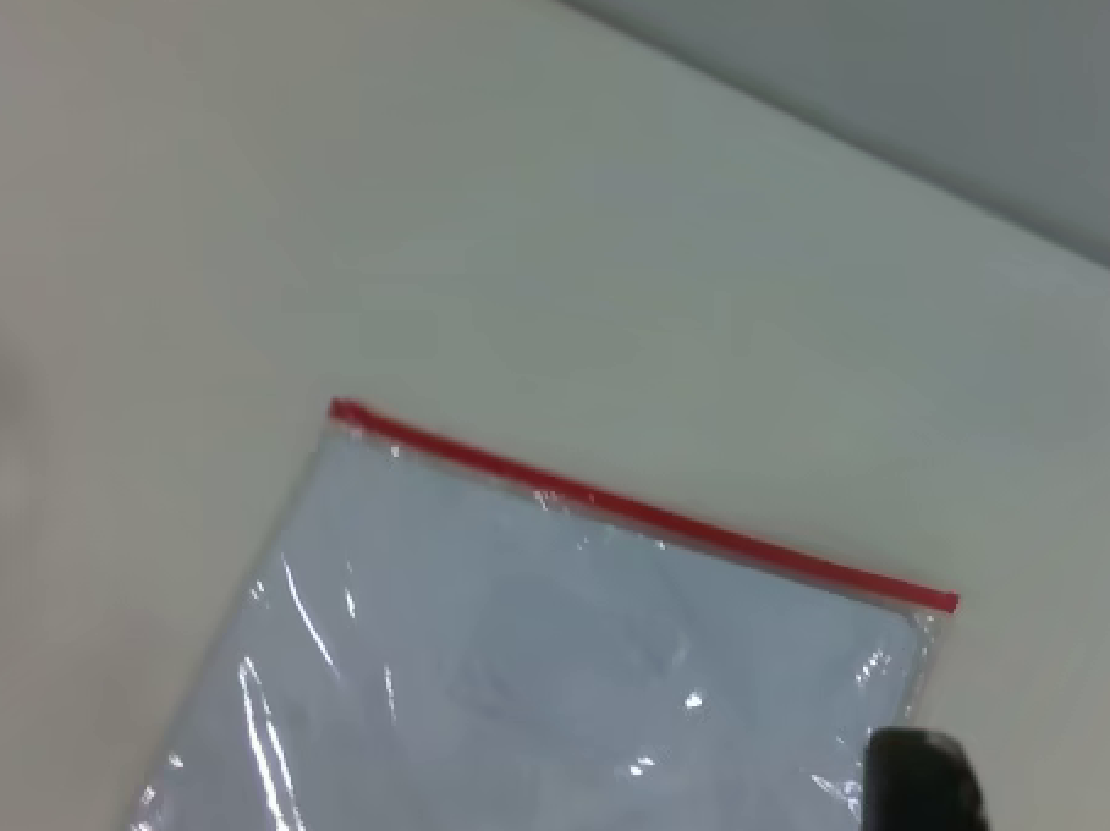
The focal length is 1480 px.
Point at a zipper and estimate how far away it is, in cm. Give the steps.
Position in the image: (636, 512)
Endpoints: (331, 411), (953, 611)
Size in the image = √((953 - 331)² + (611 - 411)²) = 653 px
True size ≈ 31.7 cm
Depth = focal length × true size / size in the image = 1480 × 31.7 / 653 = 71.8 cm
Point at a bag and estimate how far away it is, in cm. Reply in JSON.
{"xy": [526, 734], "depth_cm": 66.8}
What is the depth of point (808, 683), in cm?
67.5
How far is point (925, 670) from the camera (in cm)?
67.7
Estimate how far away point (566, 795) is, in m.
0.656
